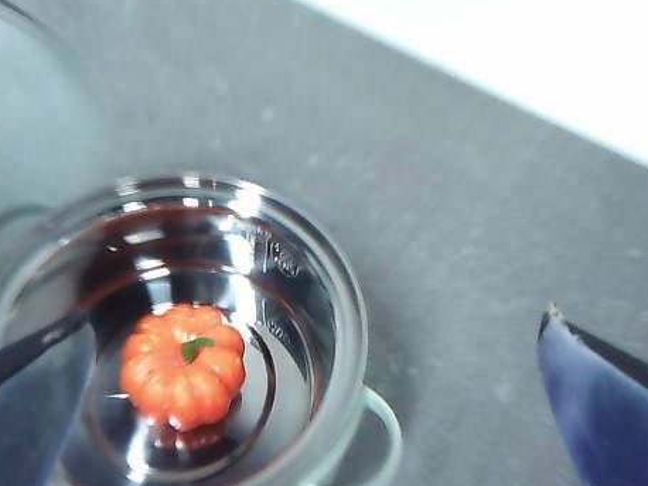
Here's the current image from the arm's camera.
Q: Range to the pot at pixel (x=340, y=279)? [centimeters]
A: Approximately 42.0 centimeters.
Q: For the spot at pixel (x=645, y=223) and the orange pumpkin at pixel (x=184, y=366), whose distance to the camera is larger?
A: The spot at pixel (x=645, y=223).
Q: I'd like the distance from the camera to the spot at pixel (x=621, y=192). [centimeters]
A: Approximately 67.1 centimeters.
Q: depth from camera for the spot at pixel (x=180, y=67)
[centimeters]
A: Approximately 71.5 centimeters.
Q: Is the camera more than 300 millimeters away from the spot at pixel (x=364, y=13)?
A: Yes.
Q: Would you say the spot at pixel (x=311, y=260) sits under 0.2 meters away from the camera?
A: No.
